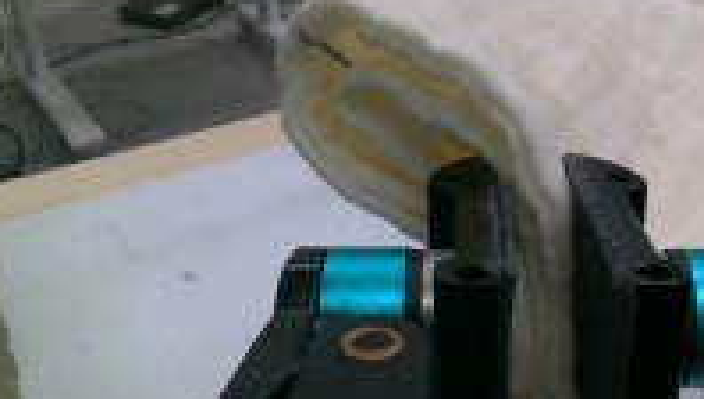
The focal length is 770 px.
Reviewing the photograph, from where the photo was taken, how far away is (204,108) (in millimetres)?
1893

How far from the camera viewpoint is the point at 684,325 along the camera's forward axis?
0.073 meters

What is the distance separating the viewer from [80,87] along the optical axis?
2.002 meters

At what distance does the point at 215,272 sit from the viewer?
0.391 metres

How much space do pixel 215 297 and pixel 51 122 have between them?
1.603 m

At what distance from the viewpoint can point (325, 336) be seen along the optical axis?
0.234 ft

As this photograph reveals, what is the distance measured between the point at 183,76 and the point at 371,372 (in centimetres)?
203.2

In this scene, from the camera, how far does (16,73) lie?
6.630 ft

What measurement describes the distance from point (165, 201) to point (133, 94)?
5.226 ft

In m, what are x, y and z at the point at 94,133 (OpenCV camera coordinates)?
(-0.523, -0.136, 1.665)

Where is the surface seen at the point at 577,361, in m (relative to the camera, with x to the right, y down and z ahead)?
(0.028, 0.020, 0.093)

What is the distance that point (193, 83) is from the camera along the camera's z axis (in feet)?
6.562

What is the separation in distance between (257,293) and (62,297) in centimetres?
9.1

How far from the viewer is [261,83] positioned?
1991 mm

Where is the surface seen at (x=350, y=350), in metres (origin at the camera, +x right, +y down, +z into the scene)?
(0.000, 0.013, 0.069)

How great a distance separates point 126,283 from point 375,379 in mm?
341

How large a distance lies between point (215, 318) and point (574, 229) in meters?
0.288

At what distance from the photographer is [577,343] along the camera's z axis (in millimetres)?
93
